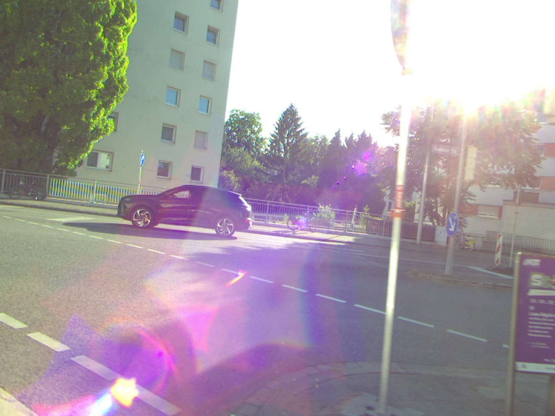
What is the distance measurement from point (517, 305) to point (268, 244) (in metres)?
7.96

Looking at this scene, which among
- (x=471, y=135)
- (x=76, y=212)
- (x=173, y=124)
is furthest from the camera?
(x=173, y=124)

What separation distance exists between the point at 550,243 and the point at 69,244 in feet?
113

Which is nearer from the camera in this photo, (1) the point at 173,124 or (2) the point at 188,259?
(2) the point at 188,259

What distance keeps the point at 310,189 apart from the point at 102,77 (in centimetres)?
5227

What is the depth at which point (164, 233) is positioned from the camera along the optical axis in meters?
13.8

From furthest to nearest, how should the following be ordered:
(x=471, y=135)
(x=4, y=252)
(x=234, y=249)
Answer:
1. (x=234, y=249)
2. (x=471, y=135)
3. (x=4, y=252)

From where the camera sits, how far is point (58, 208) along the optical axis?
19995 mm

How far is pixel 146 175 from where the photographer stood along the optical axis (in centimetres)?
3238

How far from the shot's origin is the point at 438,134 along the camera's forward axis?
22.3 meters

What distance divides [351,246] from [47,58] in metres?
15.7

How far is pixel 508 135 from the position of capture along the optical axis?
21.1 m

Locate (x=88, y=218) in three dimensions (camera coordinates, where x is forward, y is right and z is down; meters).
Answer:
(17.11, -7.26, 0.38)

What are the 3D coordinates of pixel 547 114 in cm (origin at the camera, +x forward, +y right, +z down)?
(316, 215, -72)

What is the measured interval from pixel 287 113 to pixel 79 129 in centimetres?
5060

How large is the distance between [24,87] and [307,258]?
52.1ft

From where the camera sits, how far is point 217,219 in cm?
1489

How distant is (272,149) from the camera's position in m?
67.5

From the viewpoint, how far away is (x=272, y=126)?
68721 mm

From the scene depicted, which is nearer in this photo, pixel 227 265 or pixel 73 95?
pixel 227 265

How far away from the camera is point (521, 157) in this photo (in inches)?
850

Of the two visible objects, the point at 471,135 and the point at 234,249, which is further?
the point at 234,249

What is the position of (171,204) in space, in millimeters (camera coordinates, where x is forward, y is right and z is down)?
(14608, -3540, -117)
